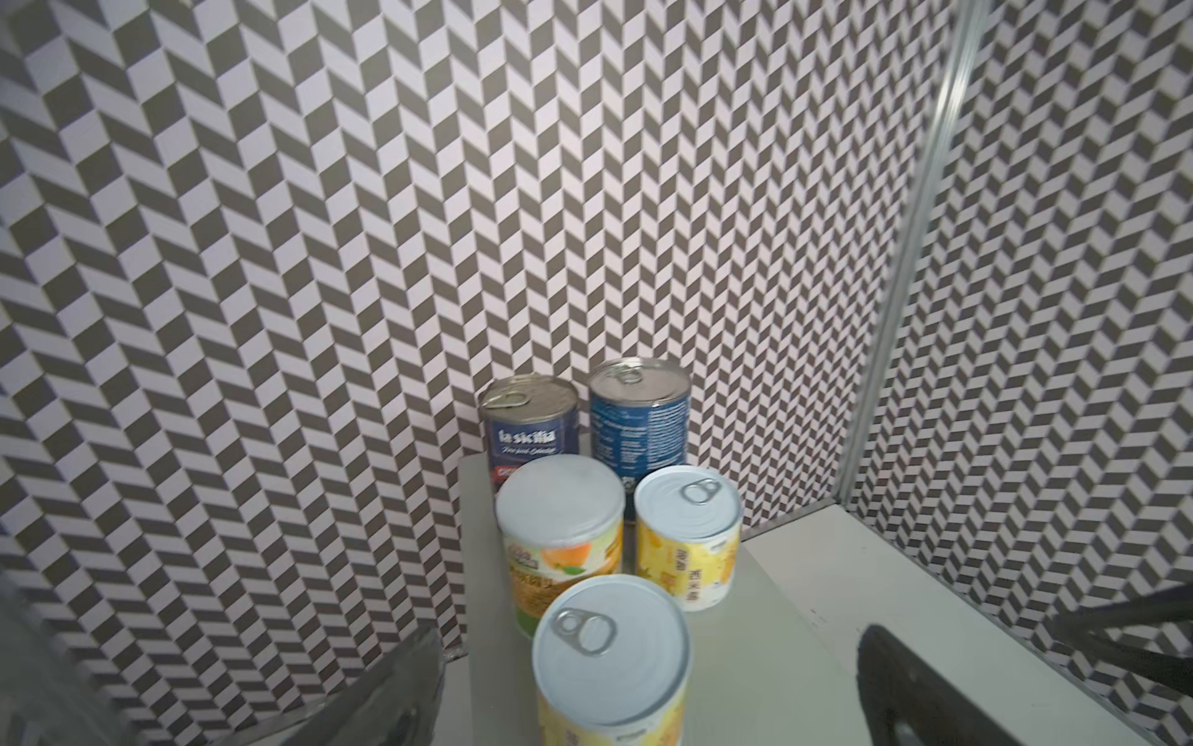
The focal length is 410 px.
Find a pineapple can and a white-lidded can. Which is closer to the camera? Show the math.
Pineapple can: at (561, 501), depth ≈ 24.3 cm
White-lidded can: at (611, 651), depth ≈ 19.7 cm
Compare the depths: 19.7 < 24.3
Answer: white-lidded can
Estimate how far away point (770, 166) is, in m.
0.585
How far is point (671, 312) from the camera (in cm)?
60.5
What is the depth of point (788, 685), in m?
0.247
